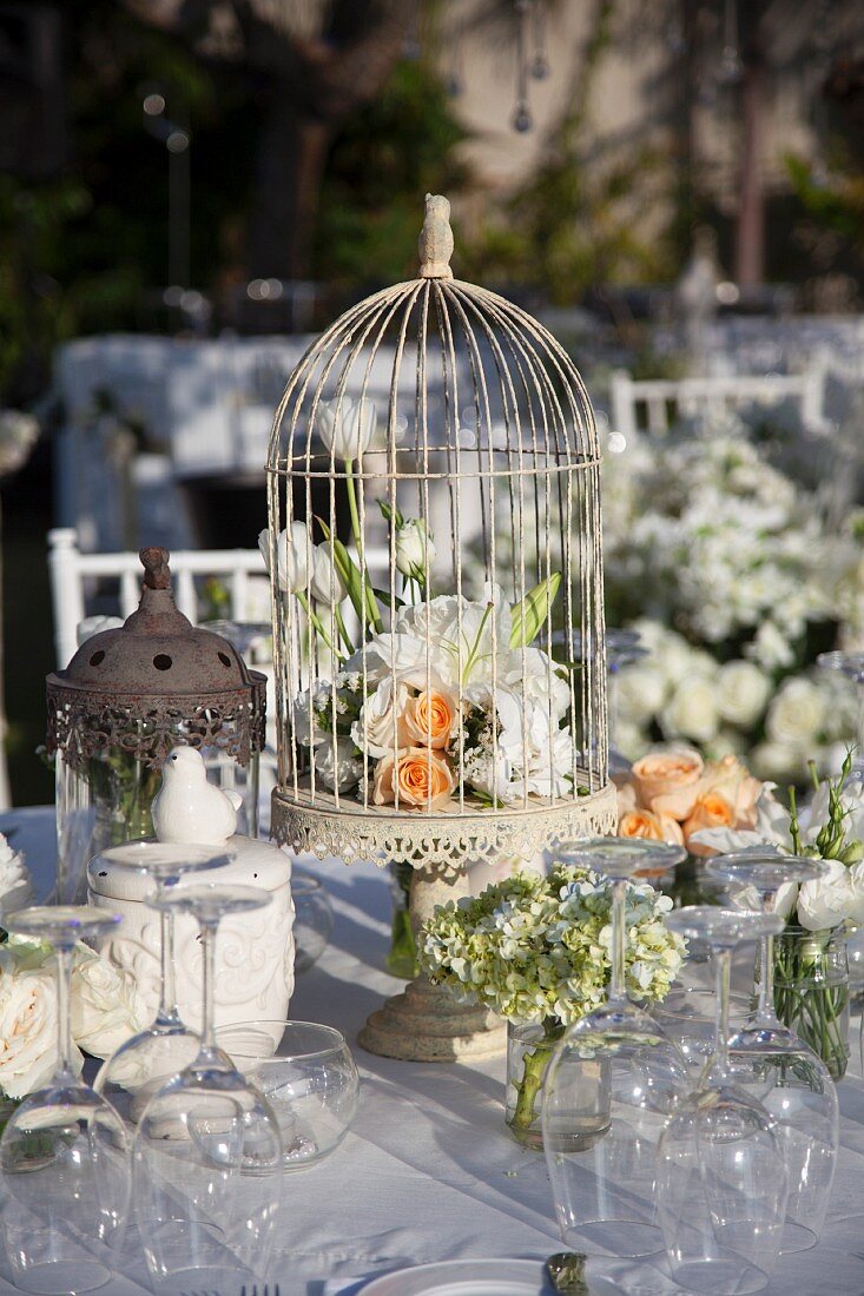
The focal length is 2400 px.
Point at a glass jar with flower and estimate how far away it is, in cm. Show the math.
Pixel: (549, 973)
Edges: (533, 1148), (559, 865)
Apparent size = √((559 - 533)² + (1148 - 865)²) = 284 px
Actual size ≈ 15.0 cm
Distance = focal length · actual size / apparent size = 2400 · 15.0 / 284 = 126.8 cm
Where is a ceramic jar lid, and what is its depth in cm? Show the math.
Pixel: (241, 870)
Edges: (87, 875), (289, 863)
Apparent size = √((289 - 87)² + (875 - 863)²) = 202 px
Actual size ≈ 11.2 cm
Distance = focal length · actual size / apparent size = 2400 · 11.2 / 202 = 133.1 cm
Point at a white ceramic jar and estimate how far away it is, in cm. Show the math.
Pixel: (235, 937)
Edges: (90, 893), (292, 963)
Apparent size = √((292 - 90)² + (963 - 893)²) = 214 px
Actual size ≈ 11.7 cm
Distance = focal length · actual size / apparent size = 2400 · 11.7 / 214 = 131.2 cm
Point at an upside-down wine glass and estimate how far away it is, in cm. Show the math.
Pixel: (620, 1083)
Edges: (601, 1254), (620, 838)
Apparent size = √((620 - 601)² + (1254 - 838)²) = 416 px
Actual size ≈ 20.5 cm
Distance = focal length · actual size / apparent size = 2400 · 20.5 / 416 = 118.3 cm
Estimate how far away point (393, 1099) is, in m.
1.365
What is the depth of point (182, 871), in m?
1.123
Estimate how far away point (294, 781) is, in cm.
140.5
